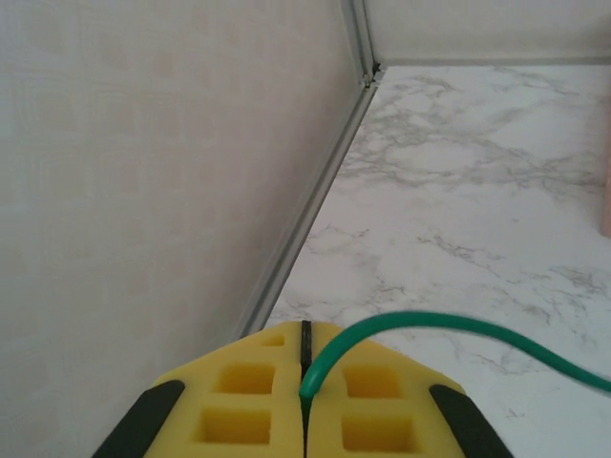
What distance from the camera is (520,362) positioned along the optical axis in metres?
0.35

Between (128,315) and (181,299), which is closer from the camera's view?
(128,315)

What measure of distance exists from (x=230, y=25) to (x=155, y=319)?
321 millimetres

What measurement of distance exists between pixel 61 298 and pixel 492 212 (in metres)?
0.45

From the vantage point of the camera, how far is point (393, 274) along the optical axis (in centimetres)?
44.1

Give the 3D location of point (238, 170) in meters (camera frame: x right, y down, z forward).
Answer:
(-0.080, -0.071, 0.456)

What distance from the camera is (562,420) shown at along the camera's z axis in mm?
320

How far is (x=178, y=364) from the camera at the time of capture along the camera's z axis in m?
0.42

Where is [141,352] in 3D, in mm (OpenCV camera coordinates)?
(-164, 126, 374)

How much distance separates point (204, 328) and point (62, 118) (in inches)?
11.07

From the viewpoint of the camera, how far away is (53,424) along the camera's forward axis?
1.002 feet

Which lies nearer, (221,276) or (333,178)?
(221,276)

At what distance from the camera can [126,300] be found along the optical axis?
345mm

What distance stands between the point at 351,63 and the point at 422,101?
17.6cm

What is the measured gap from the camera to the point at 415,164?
0.52 metres

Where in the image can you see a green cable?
(458, 327)

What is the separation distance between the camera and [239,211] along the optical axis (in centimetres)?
47.1

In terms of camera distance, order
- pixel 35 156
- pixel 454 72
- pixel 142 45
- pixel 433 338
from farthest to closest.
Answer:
pixel 454 72 → pixel 433 338 → pixel 142 45 → pixel 35 156
